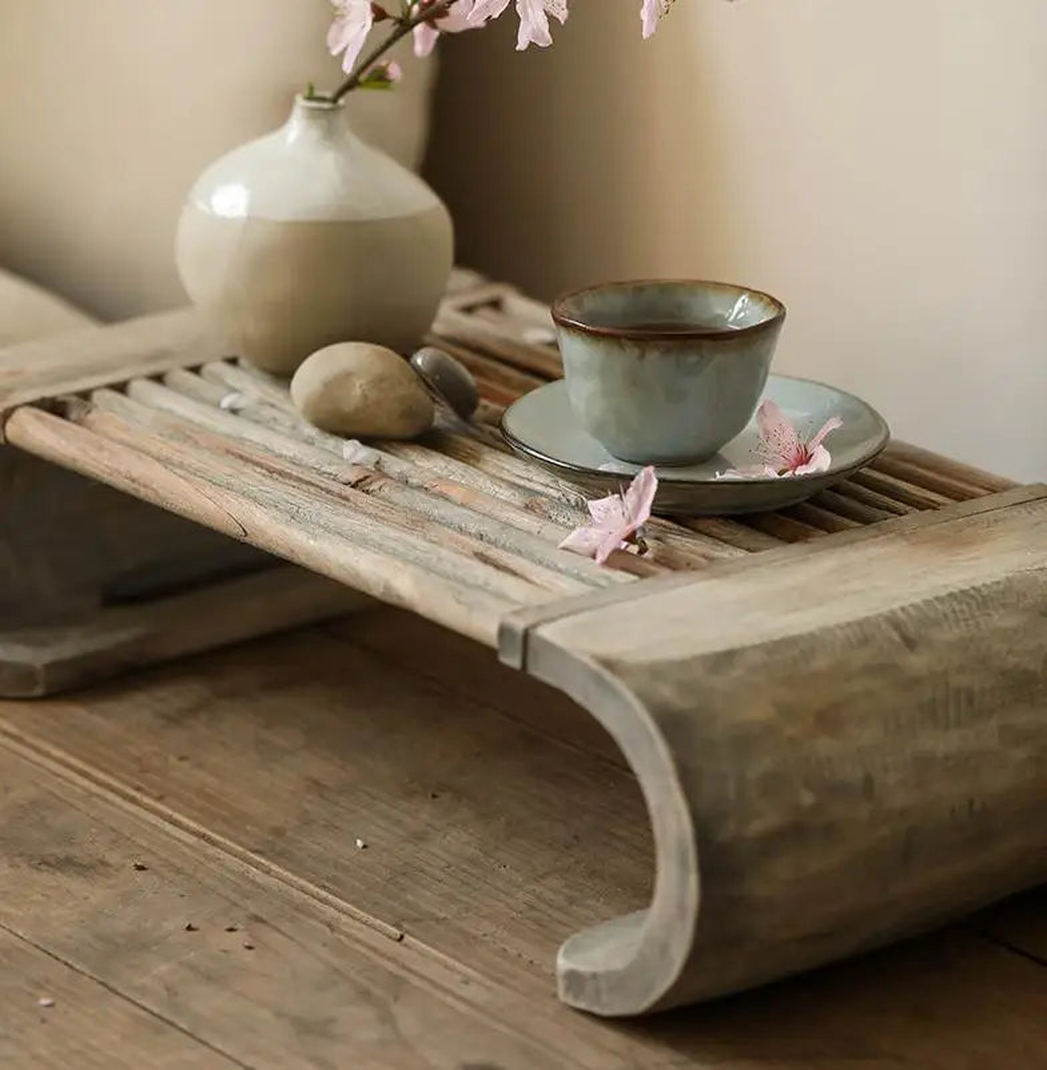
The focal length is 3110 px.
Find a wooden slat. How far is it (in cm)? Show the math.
Position in the image: (481, 474)
Endpoints: (200, 370), (733, 555)
Apparent span = √((733 - 200)² + (555 - 370)²) = 564 px
Real span ≈ 20.1 cm
Distance from the camera = focal length × real span / apparent span = 3110 × 20.1 / 564 = 110.8 cm
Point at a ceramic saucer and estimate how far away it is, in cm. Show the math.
Position in the image: (700, 482)
Endpoints: (516, 450), (884, 445)
Apparent span = √((884 - 516)² + (450 - 445)²) = 368 px
Real span ≈ 13.1 cm
Distance from the camera = focal length × real span / apparent span = 3110 × 13.1 / 368 = 110.7 cm
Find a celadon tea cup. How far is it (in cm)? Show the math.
Position in the image: (665, 365)
Endpoints: (564, 373), (772, 354)
Apparent span = √((772 - 564)² + (373 - 354)²) = 209 px
Real span ≈ 7.2 cm
Distance from the camera = focal length × real span / apparent span = 3110 × 7.2 / 209 = 107.1 cm
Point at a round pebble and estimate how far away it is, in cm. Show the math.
Position in the image: (362, 393)
Endpoints: (294, 376), (434, 410)
Apparent span = √((434 - 294)² + (410 - 376)²) = 144 px
Real span ≈ 5.3 cm
Distance from the camera = focal length × real span / apparent span = 3110 × 5.3 / 144 = 114.5 cm
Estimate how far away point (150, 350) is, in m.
1.25
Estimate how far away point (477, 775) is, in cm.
118.4
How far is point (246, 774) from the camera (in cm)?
118.0
